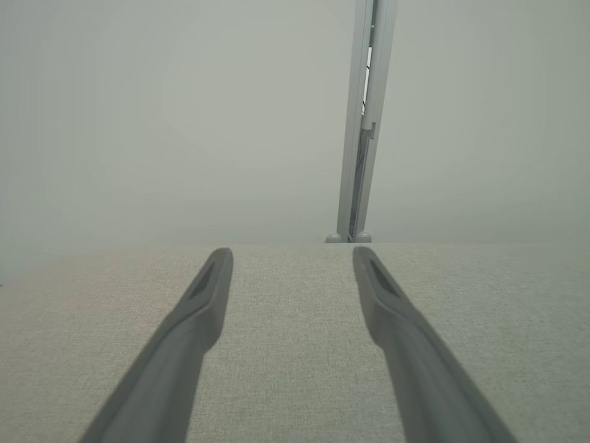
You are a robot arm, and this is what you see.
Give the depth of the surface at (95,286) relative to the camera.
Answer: Looks like 0.351 metres.
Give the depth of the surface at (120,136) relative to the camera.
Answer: Looks like 0.652 metres.
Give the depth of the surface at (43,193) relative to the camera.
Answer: Looks like 0.702 metres.
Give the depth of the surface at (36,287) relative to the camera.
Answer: Looks like 0.354 metres.
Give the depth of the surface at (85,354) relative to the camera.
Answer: Looks like 0.257 metres.
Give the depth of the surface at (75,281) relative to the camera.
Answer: Looks like 0.363 metres.
